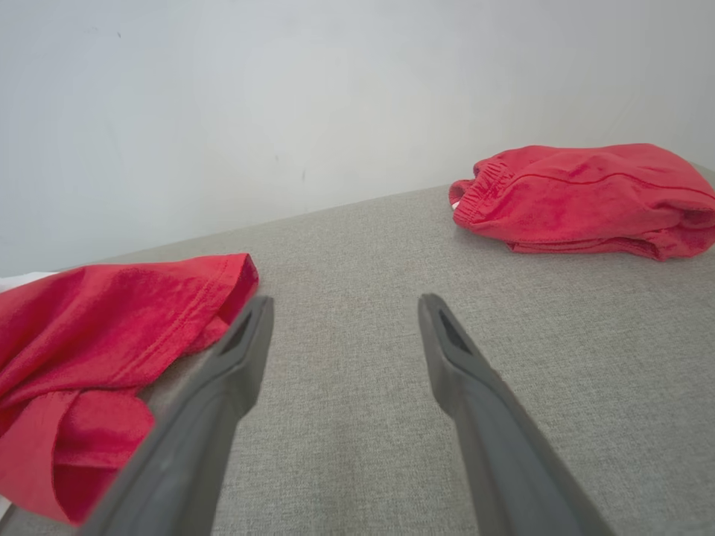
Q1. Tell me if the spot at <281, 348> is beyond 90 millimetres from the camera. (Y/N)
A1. Y

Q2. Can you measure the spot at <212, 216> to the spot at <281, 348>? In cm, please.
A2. 43.1 centimetres

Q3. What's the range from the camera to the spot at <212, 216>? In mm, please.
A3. 595 millimetres

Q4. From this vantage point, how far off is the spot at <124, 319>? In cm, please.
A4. 21.7 centimetres

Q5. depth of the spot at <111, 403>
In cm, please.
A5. 19.2 centimetres

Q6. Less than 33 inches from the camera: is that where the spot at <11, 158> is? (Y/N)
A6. Y

